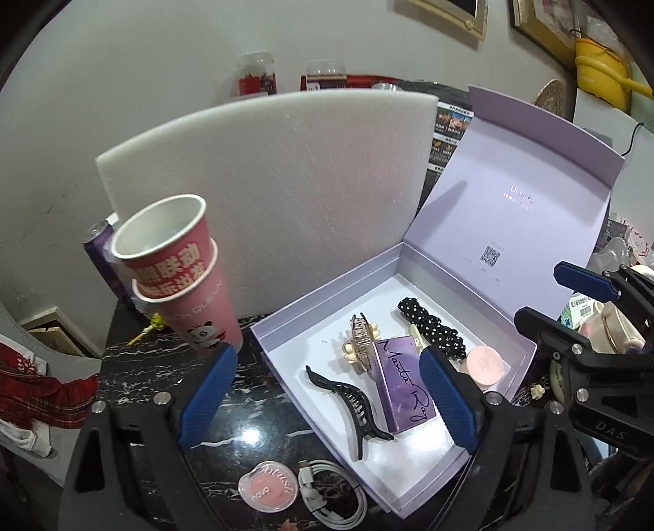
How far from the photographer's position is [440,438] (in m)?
0.194

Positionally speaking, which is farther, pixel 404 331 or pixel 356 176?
pixel 404 331

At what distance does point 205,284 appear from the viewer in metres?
0.187

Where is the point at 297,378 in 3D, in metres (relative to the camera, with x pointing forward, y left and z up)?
(0.252, 0.030, -0.109)

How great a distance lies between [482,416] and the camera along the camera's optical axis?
0.062m

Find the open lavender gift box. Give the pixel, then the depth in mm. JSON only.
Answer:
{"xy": [327, 286], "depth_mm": 275}

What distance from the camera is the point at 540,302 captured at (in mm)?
198

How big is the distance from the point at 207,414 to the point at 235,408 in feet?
0.604

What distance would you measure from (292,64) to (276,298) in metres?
0.377

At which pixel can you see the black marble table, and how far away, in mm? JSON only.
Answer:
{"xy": [245, 425], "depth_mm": 216}

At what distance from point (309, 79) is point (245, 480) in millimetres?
480

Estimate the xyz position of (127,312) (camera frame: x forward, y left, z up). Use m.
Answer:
(0.320, 0.332, -0.061)

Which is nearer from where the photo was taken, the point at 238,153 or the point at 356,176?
the point at 238,153

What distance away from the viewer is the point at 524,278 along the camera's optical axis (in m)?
0.214

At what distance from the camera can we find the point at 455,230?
0.275m

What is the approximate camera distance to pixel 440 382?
0.294 feet

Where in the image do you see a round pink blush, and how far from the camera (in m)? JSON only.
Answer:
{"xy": [268, 486], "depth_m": 0.163}

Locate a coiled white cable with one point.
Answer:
(333, 490)

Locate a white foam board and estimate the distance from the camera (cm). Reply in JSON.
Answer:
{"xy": [278, 196], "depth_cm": 22.3}

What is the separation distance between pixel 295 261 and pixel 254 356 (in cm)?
12.1

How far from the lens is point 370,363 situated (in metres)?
0.228

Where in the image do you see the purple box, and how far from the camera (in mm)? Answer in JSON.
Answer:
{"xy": [403, 386], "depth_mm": 208}

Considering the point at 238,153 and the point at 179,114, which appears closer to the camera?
the point at 238,153
